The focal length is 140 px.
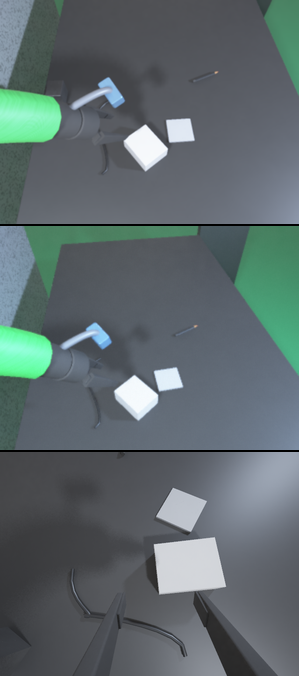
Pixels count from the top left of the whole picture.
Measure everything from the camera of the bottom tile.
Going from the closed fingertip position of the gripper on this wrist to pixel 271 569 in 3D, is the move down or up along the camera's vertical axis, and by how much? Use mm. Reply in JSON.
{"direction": "up", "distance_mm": 21}

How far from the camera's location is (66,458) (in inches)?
13.70

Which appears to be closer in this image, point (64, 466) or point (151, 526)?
point (151, 526)

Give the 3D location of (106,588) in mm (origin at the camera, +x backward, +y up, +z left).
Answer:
(-263, -44, 79)

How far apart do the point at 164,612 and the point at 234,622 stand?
0.375ft

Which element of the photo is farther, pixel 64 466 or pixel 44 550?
pixel 64 466

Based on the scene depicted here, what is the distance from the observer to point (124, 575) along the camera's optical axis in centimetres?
26.7

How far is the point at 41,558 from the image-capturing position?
287mm

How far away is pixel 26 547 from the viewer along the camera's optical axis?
0.970ft

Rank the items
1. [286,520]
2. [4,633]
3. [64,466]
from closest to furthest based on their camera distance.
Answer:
1. [4,633]
2. [286,520]
3. [64,466]

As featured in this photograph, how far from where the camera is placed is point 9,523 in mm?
313

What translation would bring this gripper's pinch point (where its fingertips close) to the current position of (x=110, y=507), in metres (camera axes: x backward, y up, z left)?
(-0.175, 0.151, 0.093)

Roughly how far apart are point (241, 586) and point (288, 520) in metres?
0.161

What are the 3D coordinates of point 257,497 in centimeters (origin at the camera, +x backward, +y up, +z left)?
(-28.7, 13.4, -21.7)

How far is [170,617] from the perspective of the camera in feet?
0.799

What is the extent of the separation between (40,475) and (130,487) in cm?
22.3

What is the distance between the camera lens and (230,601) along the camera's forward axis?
0.243 meters

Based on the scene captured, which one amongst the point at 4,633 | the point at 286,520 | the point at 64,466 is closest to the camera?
the point at 4,633

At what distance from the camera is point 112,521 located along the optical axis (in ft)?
0.972

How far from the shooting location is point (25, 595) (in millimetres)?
271

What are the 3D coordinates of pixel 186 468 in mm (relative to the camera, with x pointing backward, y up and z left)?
(-316, 211, -81)

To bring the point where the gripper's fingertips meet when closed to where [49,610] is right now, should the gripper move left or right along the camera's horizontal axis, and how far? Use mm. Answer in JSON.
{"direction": "left", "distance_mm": 192}

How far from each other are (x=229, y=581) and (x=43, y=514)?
40.2 cm

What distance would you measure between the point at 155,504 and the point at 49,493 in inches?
9.58

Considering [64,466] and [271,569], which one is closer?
[271,569]

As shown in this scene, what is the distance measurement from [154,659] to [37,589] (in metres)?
0.247

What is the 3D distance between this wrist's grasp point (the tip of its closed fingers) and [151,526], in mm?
190
